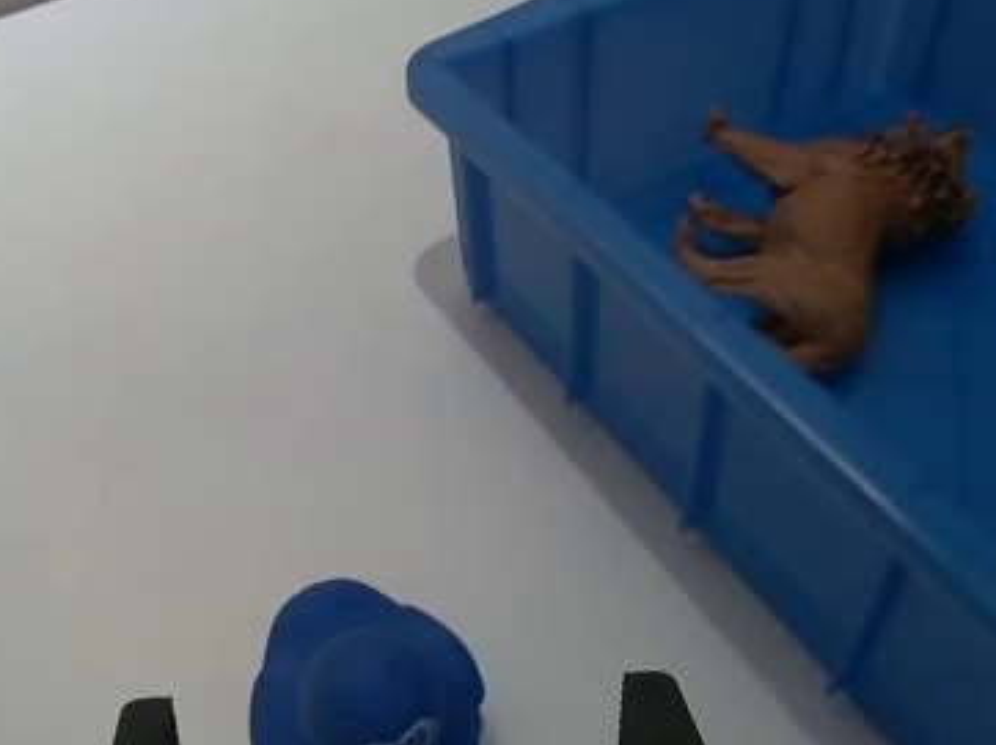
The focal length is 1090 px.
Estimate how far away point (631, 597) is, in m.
0.244
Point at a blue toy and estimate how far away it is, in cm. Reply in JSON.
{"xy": [370, 691], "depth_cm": 18.8}
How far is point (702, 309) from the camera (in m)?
0.201
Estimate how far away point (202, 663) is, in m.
0.249
